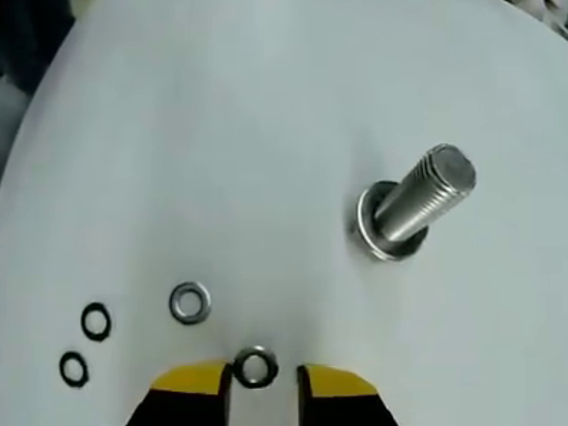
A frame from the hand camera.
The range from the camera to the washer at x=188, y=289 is 0.133 m.
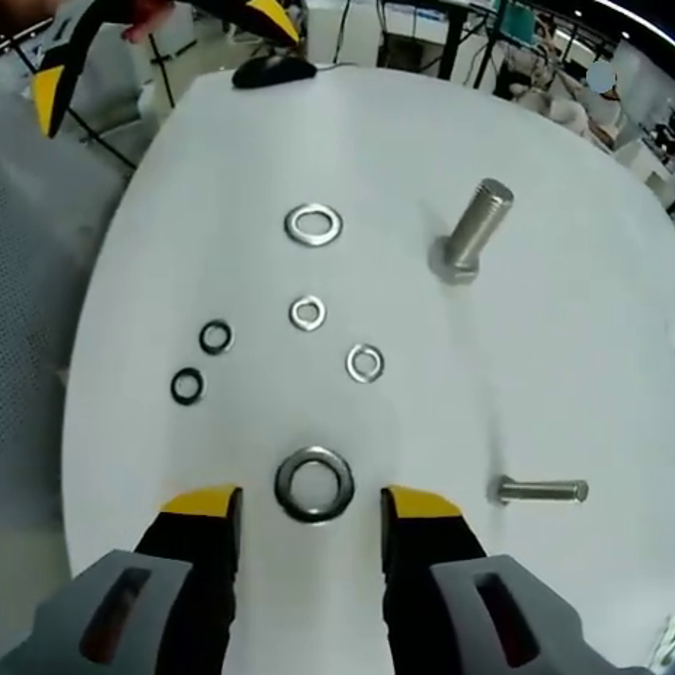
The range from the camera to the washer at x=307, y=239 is 0.175 m.
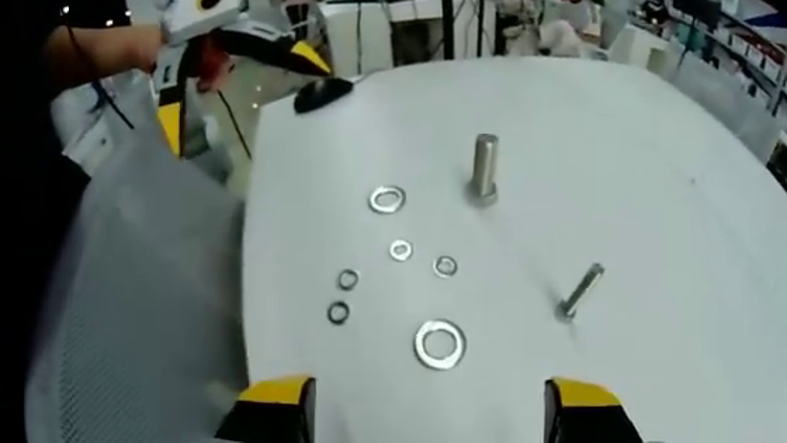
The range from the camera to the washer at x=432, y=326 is 0.203 m.
